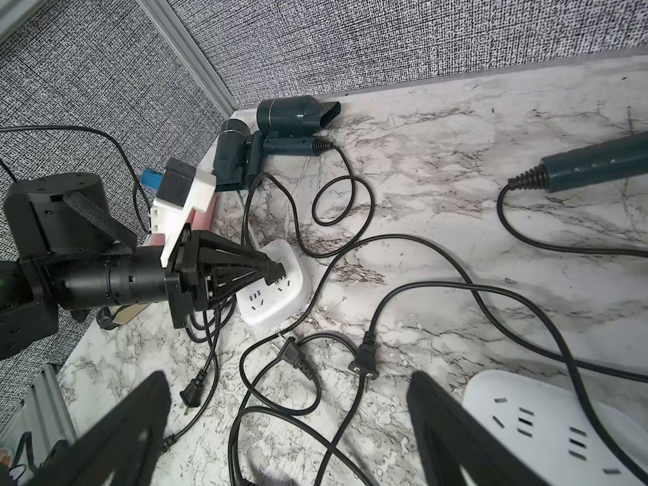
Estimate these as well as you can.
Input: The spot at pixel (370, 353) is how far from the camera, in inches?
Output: I'd say 11.2 inches.
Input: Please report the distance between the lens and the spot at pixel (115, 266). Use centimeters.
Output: Somewhere near 23.3 centimeters.
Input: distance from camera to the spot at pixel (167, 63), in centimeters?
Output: 62.8 centimeters or so.
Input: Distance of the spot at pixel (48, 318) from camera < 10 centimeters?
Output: no
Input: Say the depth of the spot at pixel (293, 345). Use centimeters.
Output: 31.5 centimeters, roughly.
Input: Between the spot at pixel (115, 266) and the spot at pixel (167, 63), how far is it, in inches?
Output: My estimate is 24.6 inches.
